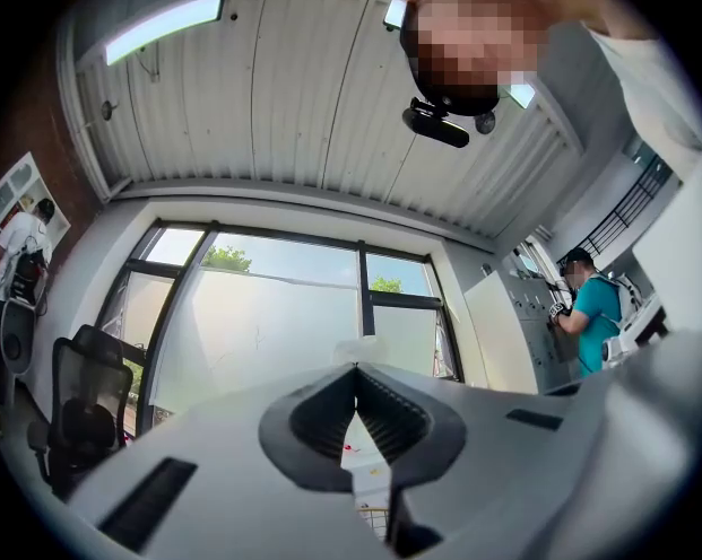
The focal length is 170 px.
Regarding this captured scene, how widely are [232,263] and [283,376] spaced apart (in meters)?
1.069

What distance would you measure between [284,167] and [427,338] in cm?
210.1

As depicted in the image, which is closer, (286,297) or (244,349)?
(244,349)

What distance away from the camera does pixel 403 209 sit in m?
1.764

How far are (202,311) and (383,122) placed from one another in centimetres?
207.1

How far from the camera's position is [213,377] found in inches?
34.75

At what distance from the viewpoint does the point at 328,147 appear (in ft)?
4.064

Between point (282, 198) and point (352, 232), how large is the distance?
761mm

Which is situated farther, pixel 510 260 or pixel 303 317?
pixel 510 260

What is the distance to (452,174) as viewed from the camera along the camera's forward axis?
139.5 cm

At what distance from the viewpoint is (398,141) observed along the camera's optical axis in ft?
3.894

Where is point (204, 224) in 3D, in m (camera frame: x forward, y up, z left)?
(1.450, 0.598, 1.576)

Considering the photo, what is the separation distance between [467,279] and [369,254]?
1.090m

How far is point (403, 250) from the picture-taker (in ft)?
6.405

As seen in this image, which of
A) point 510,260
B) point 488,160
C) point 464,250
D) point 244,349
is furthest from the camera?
point 510,260

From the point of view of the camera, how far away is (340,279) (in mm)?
1573

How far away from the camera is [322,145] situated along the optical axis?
121.8 cm

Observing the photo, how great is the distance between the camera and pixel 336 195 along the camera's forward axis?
1.576 meters

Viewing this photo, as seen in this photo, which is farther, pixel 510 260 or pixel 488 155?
pixel 510 260

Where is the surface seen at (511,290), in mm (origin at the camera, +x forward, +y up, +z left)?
(1017, -84, -1226)

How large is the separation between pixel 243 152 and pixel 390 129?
4.284 ft

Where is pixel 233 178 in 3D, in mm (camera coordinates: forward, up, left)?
(1369, 1017, 1184)

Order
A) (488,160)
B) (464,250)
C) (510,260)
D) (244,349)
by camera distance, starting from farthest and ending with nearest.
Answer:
(510,260) → (464,250) → (488,160) → (244,349)
